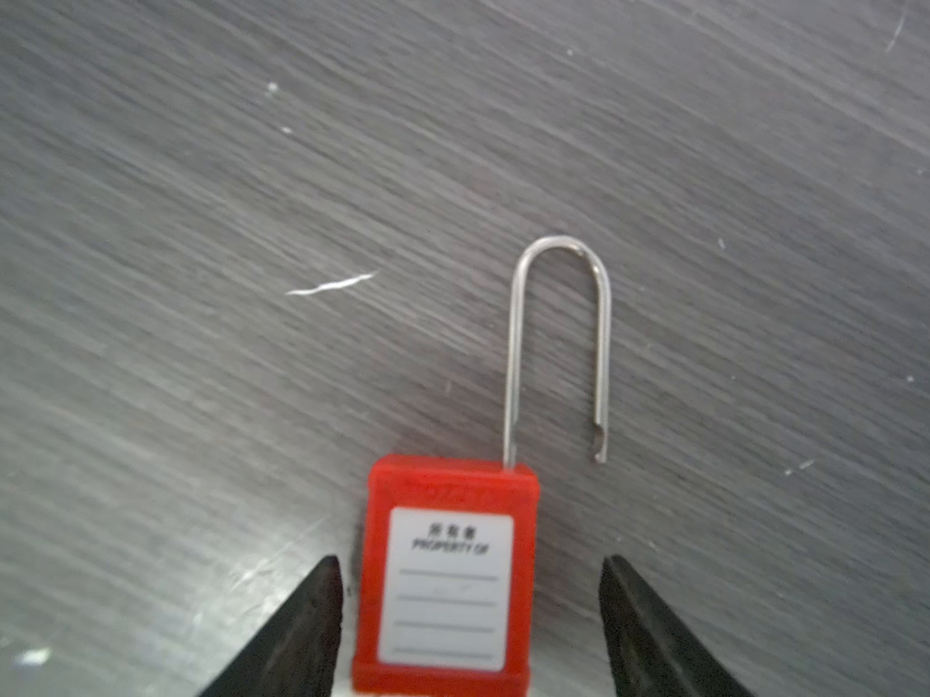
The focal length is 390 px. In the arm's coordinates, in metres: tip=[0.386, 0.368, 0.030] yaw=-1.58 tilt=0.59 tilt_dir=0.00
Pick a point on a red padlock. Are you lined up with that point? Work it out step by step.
Red padlock: pixel (444, 591)
Going straight down, the gripper lands at: (471, 574)
Gap right in the picture ~ -0.006 m
Gap up in the picture ~ -0.001 m
Picture right, in the arm's axes = (cos(yaw), sin(yaw)) = (cos(-1.58), sin(-1.58)) = (-0.009, -1.000)
Picture up, in the arm's axes = (-sin(yaw), cos(yaw)) = (1.000, -0.009)
Move = gap right * picture right + gap up * picture up = -0.006 * (-0.009, -1.000) + (-0.001) * (1.000, -0.009) = (-0.001, 0.006) m
Goal = tip + move = (0.386, 0.368) + (-0.001, 0.006) = (0.385, 0.374) m
Distance to move = sqrt((-0.001)**2 + 0.006**2) = 0.006 m
Lined up (within 0.02 m)? 0.006 < 0.02, so yes
